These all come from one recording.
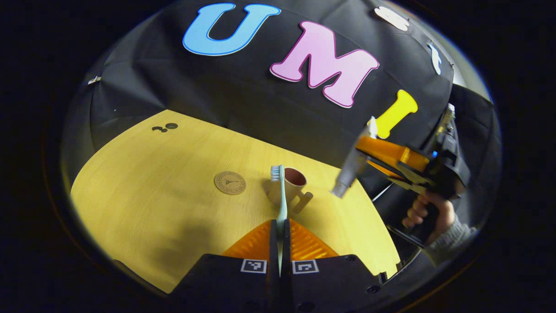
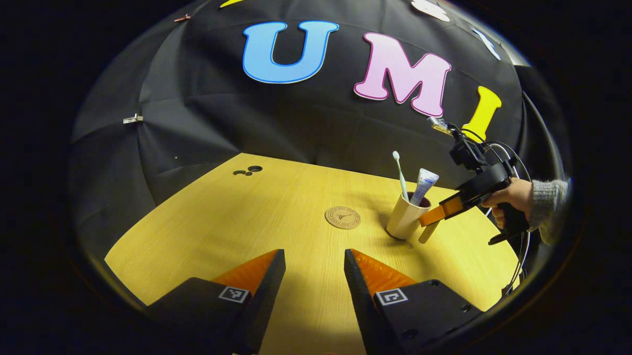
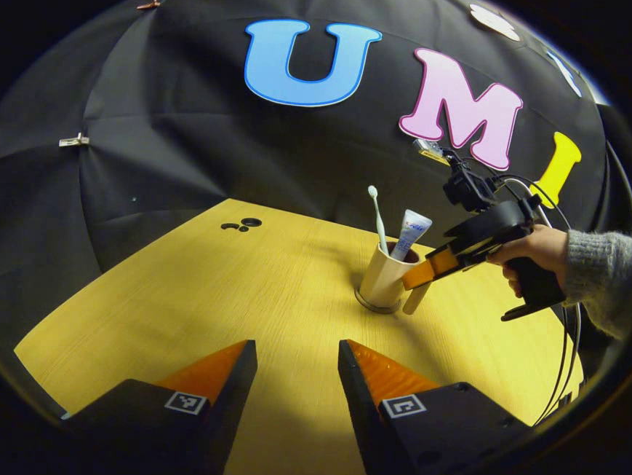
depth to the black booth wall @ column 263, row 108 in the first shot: 54.5 centimeters.
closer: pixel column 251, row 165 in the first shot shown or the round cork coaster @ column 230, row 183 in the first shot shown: The round cork coaster @ column 230, row 183 in the first shot shown.
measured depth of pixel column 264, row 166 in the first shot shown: 53.1 centimeters.
